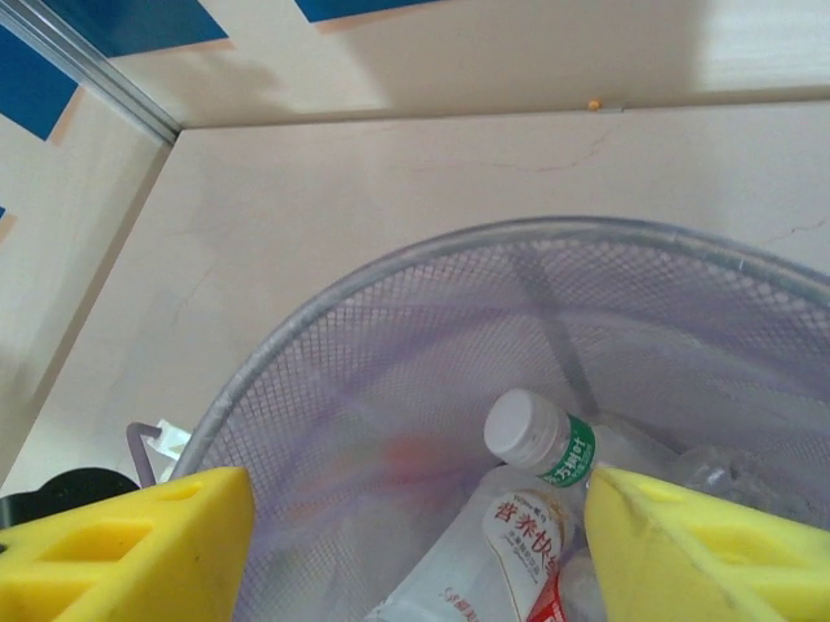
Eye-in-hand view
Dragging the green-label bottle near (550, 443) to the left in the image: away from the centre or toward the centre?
Toward the centre
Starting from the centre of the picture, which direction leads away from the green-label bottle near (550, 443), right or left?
Left
